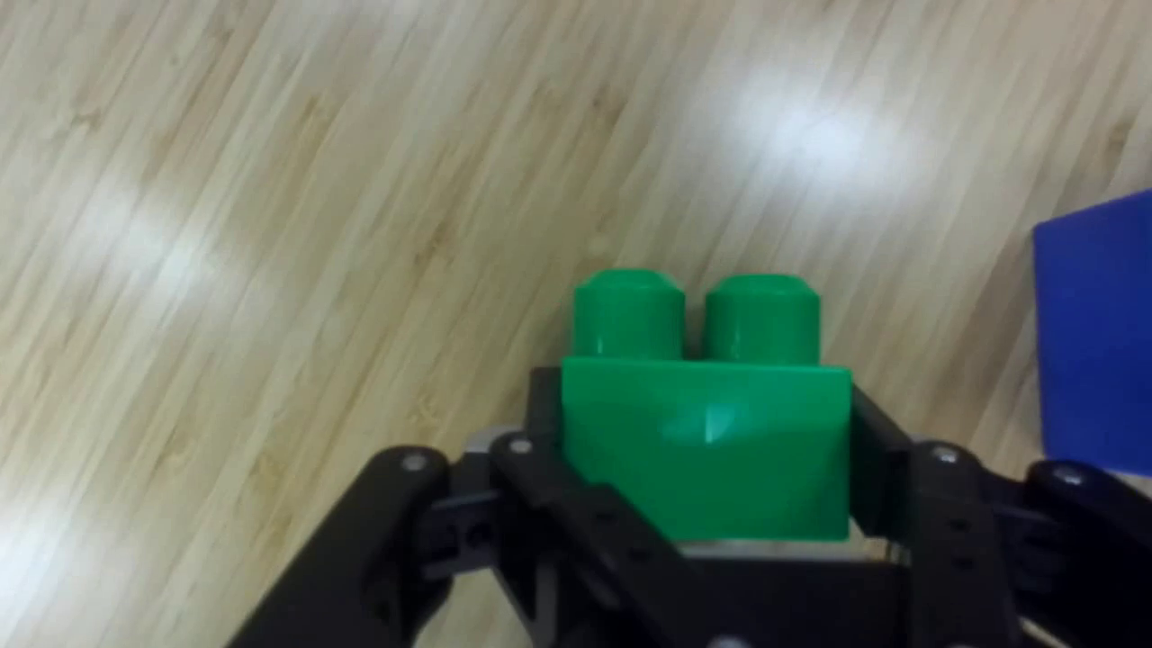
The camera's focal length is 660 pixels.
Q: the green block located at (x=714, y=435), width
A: 2.4 inches
